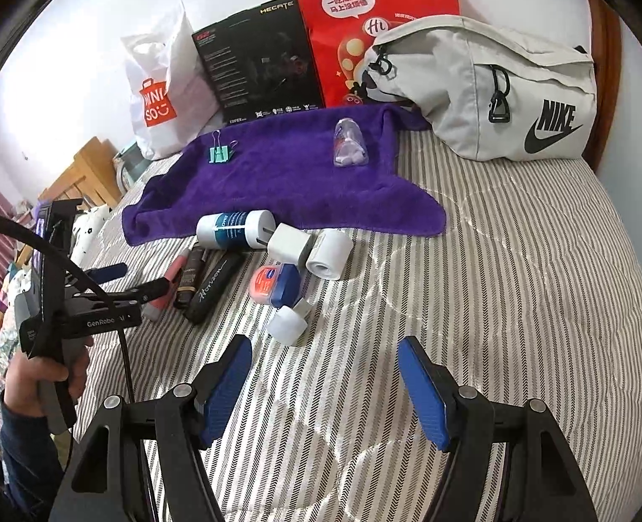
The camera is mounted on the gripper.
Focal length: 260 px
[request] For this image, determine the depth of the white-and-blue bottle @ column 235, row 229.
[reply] About 22.3 cm
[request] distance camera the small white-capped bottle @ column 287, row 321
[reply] About 17.1 cm
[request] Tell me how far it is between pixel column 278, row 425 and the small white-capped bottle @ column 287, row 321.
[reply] About 7.3 cm
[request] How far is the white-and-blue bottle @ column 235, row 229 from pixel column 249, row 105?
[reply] About 34.0 cm
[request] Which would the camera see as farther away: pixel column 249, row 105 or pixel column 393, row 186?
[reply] Pixel column 249, row 105
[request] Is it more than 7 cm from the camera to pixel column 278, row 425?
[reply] Yes
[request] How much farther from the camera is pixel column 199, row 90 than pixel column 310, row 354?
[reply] About 20.8 cm
